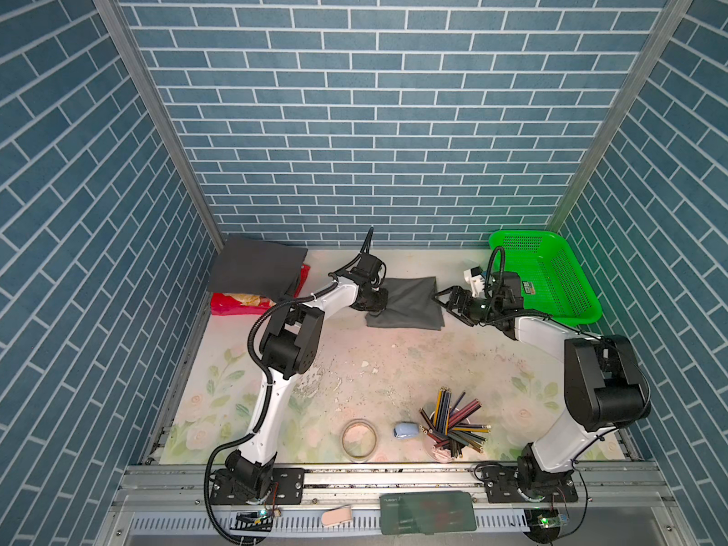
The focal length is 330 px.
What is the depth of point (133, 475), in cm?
78.1
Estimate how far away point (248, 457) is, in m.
0.647
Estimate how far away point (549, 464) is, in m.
0.626
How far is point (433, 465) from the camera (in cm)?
79.7
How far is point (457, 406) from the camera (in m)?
0.746
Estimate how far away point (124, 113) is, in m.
0.772
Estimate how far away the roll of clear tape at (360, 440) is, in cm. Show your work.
Endpoints: (341, 440), (378, 440)
Physical size ≈ 9.1 cm
Size in the image = 378 − 341 = 37 px
Distance = focal length × physical size ÷ size in the image = 330 × 9.1 ÷ 37 = 81.2 cm
